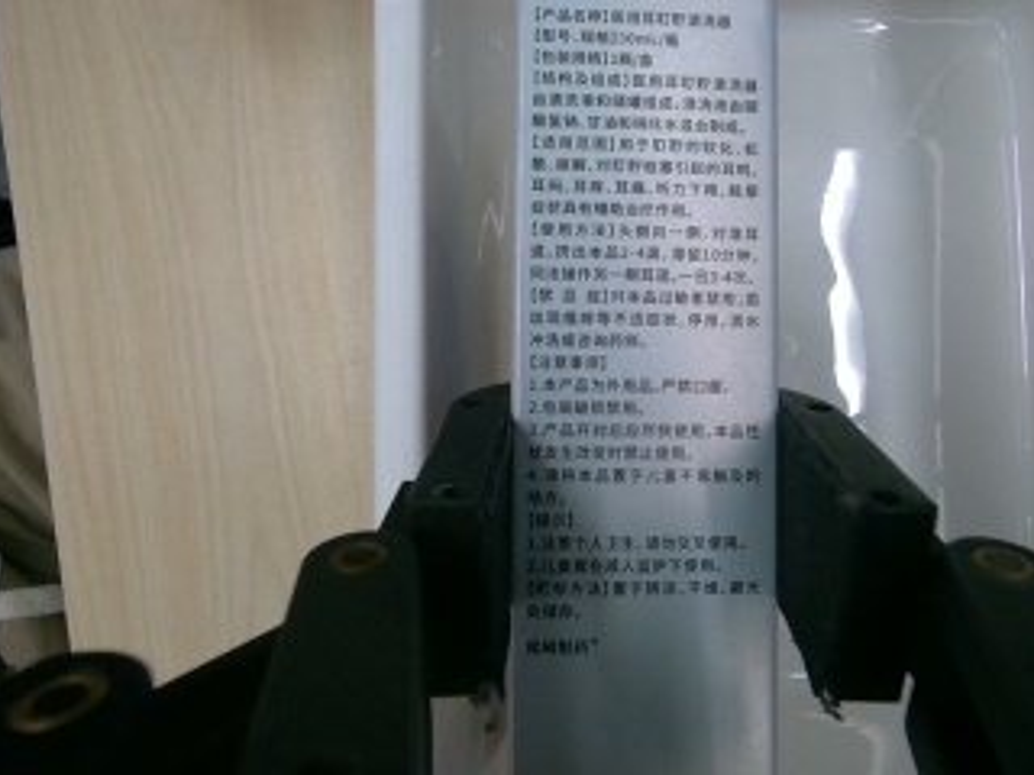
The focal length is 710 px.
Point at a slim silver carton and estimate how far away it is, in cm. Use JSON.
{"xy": [638, 324], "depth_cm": 8.3}
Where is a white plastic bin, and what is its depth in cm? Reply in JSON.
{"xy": [1016, 324], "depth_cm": 22.5}
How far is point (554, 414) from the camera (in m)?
0.083
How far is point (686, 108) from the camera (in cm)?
8.5
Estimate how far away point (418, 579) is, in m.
0.065
